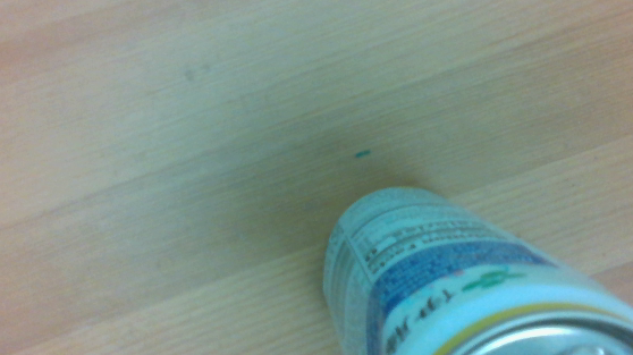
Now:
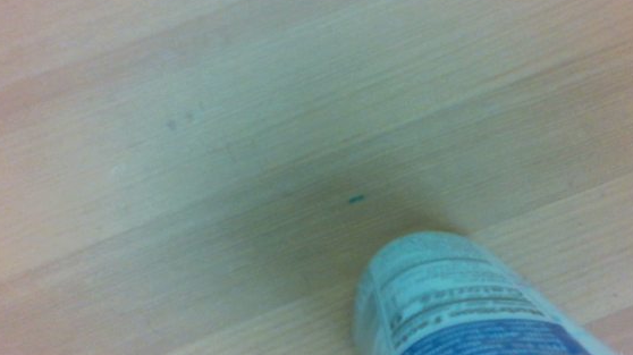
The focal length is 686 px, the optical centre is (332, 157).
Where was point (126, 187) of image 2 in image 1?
[142, 134]
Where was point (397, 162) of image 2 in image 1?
[403, 120]
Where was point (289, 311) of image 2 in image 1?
[295, 259]
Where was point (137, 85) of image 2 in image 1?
[156, 35]
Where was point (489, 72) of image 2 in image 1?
[494, 36]
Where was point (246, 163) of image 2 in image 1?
[259, 115]
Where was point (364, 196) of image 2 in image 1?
[371, 151]
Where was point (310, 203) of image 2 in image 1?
[318, 156]
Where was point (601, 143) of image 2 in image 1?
[597, 109]
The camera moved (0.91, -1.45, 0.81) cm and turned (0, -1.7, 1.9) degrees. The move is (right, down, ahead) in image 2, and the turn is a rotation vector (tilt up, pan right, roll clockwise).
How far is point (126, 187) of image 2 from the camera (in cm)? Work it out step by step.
Same point in image 1: (142, 134)
Lens distortion: small
With the camera's turn undone = (142, 134) rotated by (0, 1.7, -1.9) degrees = (163, 140)
Shift in y = 140 - 187 = -47 px
Pixels from centre = 140 - 157 = -17 px
Depth = (focal length · move down - pixels from centre · move ahead) / shift = (686 · (-1.45) - (-17) · 0.81) / (-47) = (-994.7 - (-13.77)) / (-47) = -980.93 / (-47) = 20.9 cm
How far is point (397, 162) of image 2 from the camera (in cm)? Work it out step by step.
Same point in image 1: (403, 120)
Lens distortion: small
With the camera's turn undone = (403, 120) rotated by (0, 1.7, -1.9) degrees = (422, 117)
Shift in y = 117 - 162 = -45 px
Pixels from centre = 117 - 157 = -40 px
Depth = (focal length · move down - pixels from centre · move ahead) / shift = (686 · (-1.45) - (-40) · 0.81) / (-45) = (-994.7 - (-32.4)) / (-45) = -962.3 / (-45) = 21.4 cm
